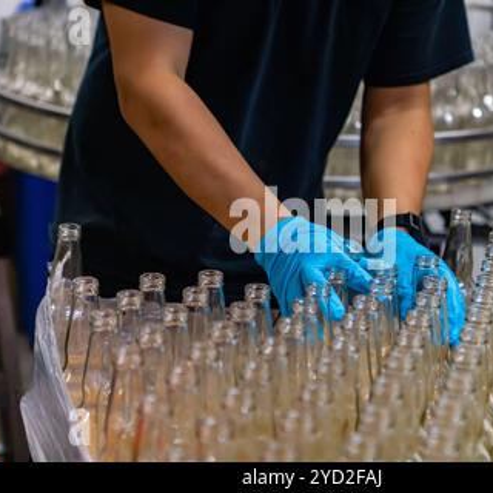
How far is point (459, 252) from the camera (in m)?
1.593
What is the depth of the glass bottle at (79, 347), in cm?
126.3
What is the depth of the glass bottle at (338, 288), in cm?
131.2
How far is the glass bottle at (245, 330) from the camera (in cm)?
115.7
